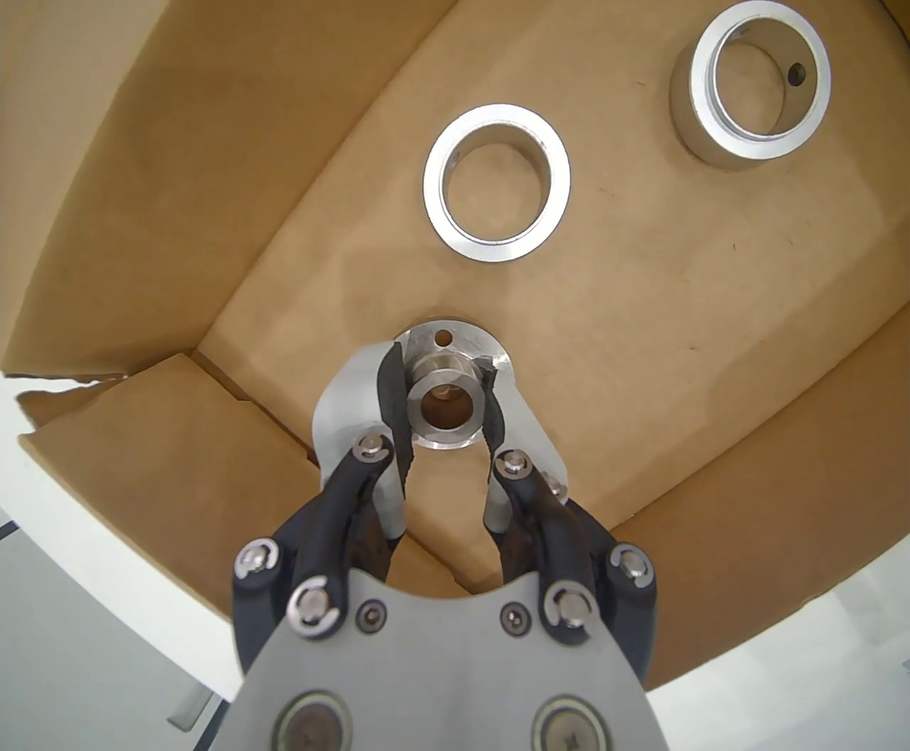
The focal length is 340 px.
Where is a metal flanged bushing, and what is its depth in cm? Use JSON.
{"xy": [516, 126], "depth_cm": 10.7}
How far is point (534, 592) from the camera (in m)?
0.062
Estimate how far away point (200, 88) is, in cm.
8.2
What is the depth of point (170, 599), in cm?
21.5
